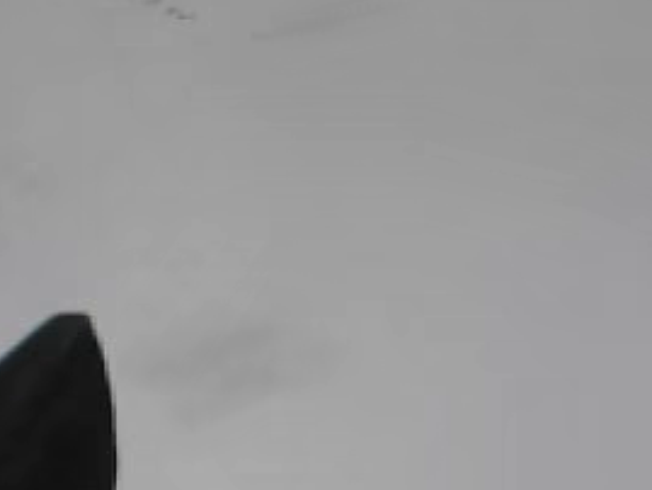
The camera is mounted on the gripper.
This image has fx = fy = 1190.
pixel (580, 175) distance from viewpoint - 0.406 m.
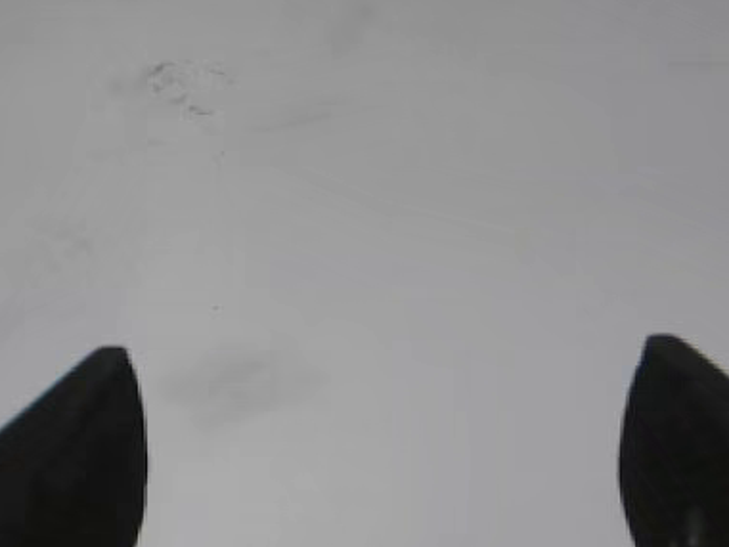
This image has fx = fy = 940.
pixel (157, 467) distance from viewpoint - 0.365 m.
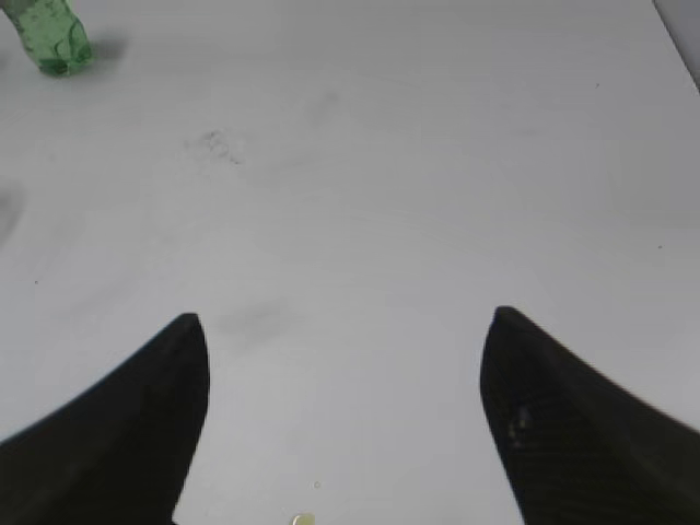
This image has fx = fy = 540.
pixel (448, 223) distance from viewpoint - 0.412 m.
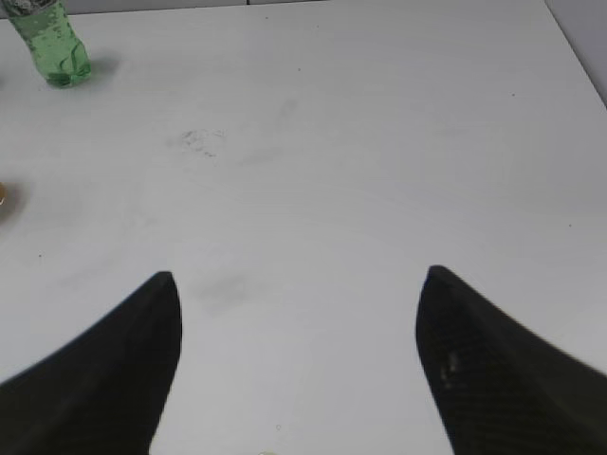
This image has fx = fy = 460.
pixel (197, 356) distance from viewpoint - 0.346 m.
